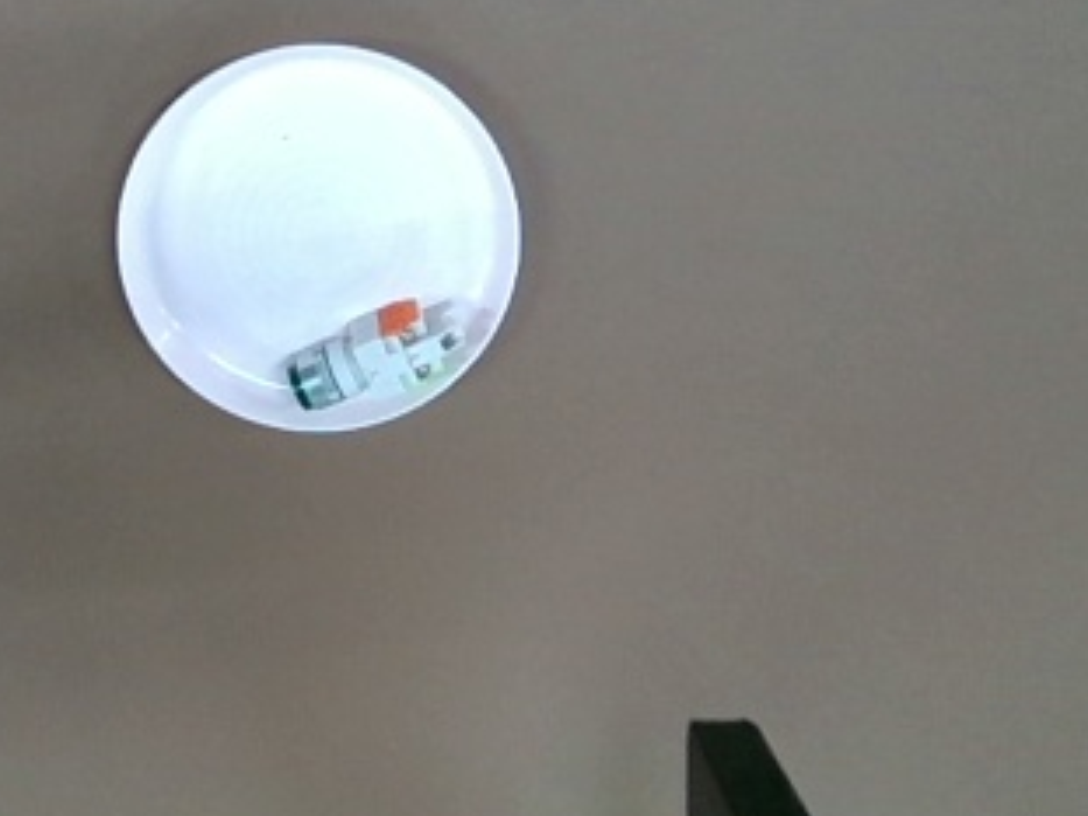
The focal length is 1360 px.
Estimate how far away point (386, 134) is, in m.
0.622
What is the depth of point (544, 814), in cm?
73.5
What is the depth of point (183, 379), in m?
0.637
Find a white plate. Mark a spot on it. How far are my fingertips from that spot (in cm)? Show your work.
Where the fingertips would meet: at (289, 751), depth ≈ 16.4 cm
White plate: at (313, 183), depth ≈ 62.7 cm
Ahead = object depth − fingertip depth = 62.7 − 16.4 = 46.3 cm
Right of the fingertips ≈ -1.9 cm
Down from the fingertips ≈ -9.4 cm
Distance = √(ahead² + right² + down²) = √(46.3² + (-1.9)² + (-9.4)²) = 47.3 cm
